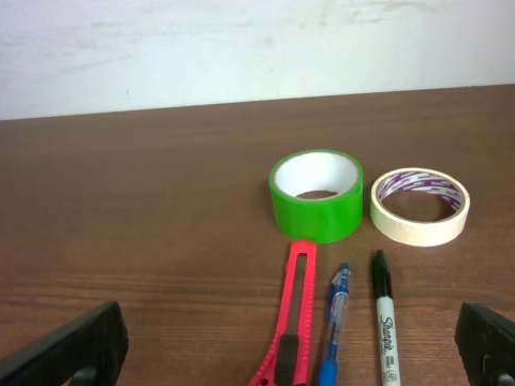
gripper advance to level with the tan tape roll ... 194 mm
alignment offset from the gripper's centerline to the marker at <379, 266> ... 71 mm right; 108 mm down
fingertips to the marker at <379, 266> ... 213 mm
